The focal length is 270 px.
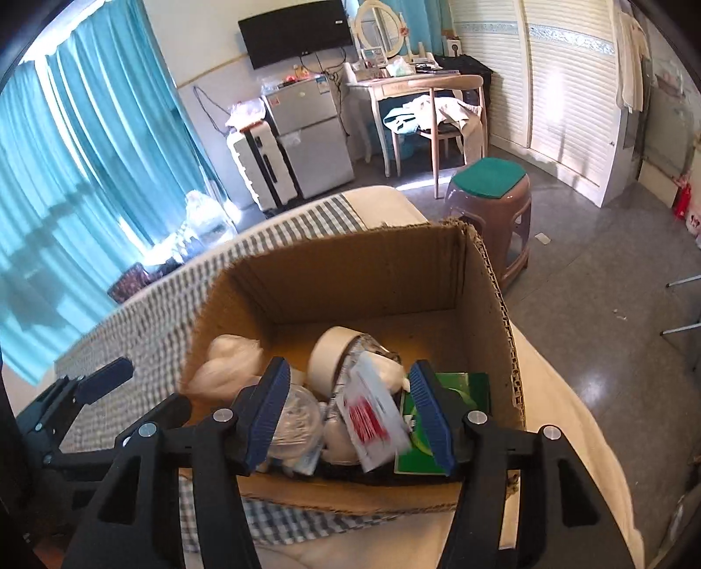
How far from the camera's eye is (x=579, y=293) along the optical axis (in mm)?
917

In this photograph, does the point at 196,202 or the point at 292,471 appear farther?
the point at 196,202

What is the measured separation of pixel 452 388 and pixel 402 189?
5.246ft

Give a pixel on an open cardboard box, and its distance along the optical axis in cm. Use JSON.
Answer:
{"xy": [351, 280], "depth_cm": 30.2}

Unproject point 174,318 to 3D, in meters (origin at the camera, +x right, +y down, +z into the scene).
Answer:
(-0.347, 0.049, 0.449)

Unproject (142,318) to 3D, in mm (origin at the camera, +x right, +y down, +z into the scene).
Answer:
(-467, 55, 473)

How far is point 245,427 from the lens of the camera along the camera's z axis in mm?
75

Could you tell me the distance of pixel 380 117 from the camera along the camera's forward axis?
4.771 ft

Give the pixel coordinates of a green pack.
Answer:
(456, 394)

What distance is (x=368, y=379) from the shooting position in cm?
19.7

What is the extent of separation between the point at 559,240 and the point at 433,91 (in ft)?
3.338

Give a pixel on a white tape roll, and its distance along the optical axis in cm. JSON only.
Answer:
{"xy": [329, 355], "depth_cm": 26.4}

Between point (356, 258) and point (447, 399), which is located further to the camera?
point (356, 258)

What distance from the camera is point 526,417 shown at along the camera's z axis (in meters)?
0.241

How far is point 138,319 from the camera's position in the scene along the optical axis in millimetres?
479

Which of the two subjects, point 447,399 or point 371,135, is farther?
point 371,135

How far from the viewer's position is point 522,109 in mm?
1358

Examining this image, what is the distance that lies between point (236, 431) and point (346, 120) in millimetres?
2125

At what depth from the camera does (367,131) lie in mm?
1803

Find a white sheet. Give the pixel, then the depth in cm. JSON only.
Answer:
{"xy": [561, 394], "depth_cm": 24.5}

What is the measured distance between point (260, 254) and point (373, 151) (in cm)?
202.0
